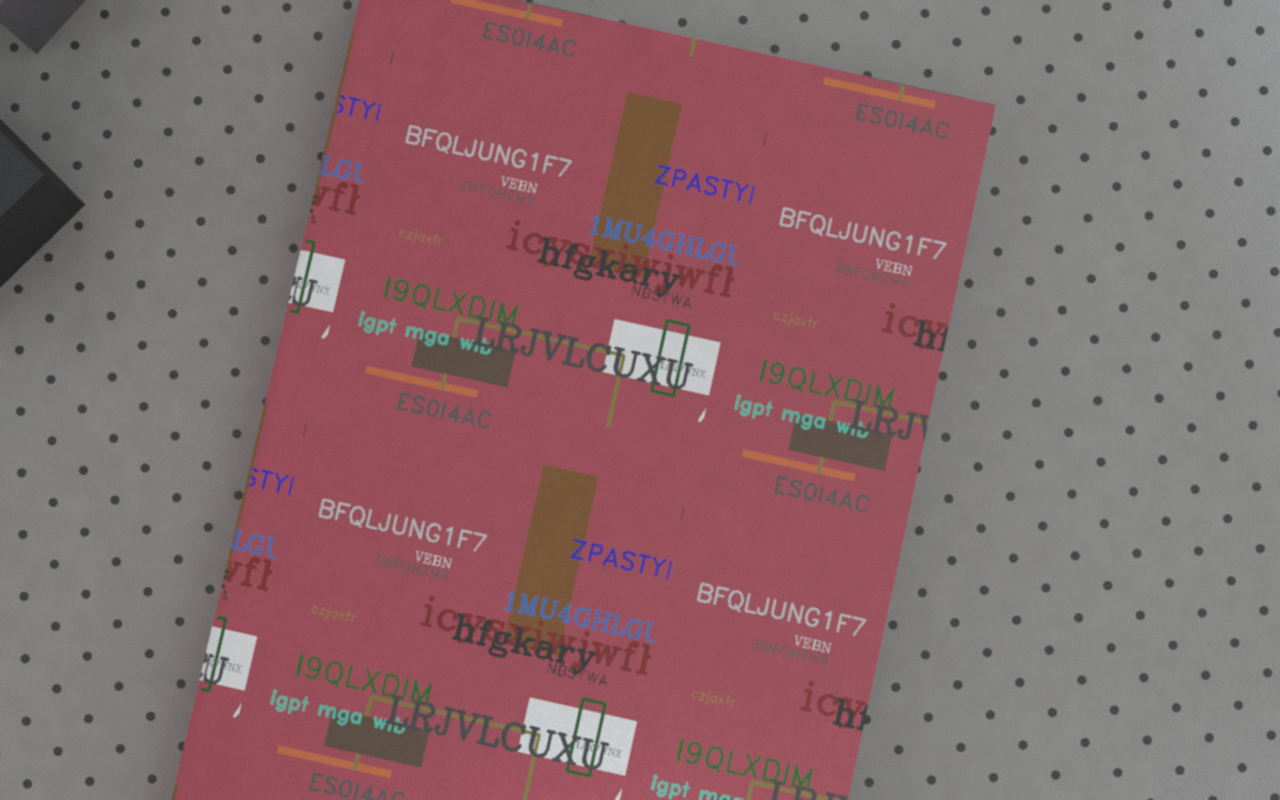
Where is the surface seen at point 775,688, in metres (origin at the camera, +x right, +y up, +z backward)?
(0.034, -0.072, -0.594)

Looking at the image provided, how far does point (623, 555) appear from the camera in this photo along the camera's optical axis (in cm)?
59.7

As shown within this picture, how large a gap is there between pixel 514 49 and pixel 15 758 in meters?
0.223

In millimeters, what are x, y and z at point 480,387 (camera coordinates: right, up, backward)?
(-40, 3, -600)

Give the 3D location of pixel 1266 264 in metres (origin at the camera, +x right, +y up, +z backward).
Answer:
(0.164, 0.036, -0.625)

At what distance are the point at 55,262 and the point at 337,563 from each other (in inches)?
4.44

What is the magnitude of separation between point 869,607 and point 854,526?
21mm

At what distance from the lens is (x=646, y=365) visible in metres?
0.601

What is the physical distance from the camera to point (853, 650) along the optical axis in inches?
23.43

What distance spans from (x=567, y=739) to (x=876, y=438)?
0.354 feet

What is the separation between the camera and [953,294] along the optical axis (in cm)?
60.2

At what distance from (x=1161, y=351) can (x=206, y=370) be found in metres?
0.250

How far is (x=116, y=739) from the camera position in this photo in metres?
0.615

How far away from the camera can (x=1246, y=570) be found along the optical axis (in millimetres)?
619

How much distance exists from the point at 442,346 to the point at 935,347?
124 millimetres

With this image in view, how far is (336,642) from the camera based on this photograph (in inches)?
23.43

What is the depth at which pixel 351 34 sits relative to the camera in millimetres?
608

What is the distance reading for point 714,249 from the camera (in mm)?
603
